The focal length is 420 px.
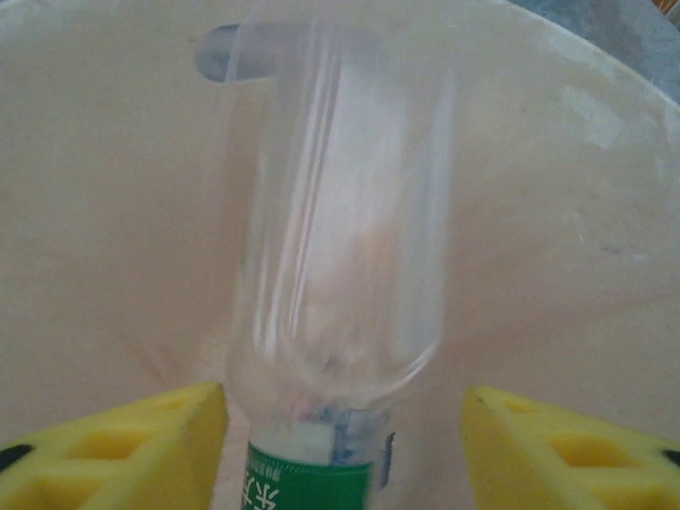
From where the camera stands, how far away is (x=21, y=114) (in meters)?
0.14

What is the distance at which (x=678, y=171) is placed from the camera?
0.14 meters

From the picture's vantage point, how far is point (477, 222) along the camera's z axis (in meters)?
0.23

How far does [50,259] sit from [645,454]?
20.2 cm

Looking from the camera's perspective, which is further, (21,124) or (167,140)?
(167,140)

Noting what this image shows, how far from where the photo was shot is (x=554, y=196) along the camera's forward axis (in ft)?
0.62

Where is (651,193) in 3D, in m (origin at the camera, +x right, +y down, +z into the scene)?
(0.115, -0.022, 0.151)

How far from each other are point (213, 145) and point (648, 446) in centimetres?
20.7

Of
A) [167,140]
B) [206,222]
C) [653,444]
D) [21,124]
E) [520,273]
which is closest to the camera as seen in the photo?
[653,444]

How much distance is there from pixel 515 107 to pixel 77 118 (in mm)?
179

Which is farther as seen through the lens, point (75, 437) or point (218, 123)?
point (218, 123)

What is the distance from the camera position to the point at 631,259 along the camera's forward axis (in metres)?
0.16

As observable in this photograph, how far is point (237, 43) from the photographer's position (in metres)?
0.18

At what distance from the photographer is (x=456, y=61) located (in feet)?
0.60

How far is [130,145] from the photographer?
184 millimetres

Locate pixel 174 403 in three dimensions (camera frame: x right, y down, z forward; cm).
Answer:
(-3.2, 2.9, 8.1)

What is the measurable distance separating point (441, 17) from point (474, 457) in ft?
0.54
